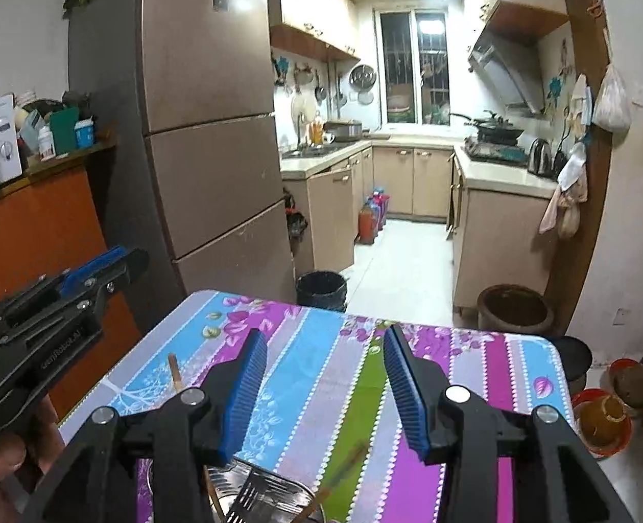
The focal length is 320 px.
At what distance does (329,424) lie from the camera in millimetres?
384

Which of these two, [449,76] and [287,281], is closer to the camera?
[287,281]

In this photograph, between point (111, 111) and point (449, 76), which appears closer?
point (111, 111)

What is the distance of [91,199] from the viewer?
74.0cm

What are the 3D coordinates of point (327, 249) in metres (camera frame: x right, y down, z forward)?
(0.037, -0.074, 1.906)

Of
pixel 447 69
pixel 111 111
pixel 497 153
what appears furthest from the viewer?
pixel 447 69

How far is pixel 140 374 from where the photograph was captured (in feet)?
1.537

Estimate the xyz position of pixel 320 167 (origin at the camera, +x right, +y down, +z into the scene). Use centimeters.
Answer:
(-0.4, -55.1, 178.8)

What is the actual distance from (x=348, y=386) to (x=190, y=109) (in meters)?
0.784

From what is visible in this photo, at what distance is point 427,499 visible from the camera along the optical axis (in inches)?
10.52

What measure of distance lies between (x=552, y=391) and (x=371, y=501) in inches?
12.74

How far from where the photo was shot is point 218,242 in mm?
944

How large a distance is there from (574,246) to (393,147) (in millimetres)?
2018

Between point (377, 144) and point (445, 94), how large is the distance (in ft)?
3.347

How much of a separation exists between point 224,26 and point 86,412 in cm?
106.6

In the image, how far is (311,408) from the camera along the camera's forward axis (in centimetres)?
41.1

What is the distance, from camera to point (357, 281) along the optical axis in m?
2.076

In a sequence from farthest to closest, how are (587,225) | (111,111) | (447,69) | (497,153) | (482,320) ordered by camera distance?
(447,69) > (497,153) > (482,320) > (587,225) > (111,111)

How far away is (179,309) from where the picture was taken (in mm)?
643

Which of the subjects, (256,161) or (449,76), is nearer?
(256,161)

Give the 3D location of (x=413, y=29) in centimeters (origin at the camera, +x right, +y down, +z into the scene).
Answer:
(96.1, -243.7, 252.6)

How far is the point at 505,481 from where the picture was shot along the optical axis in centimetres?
26.1

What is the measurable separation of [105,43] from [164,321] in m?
0.840
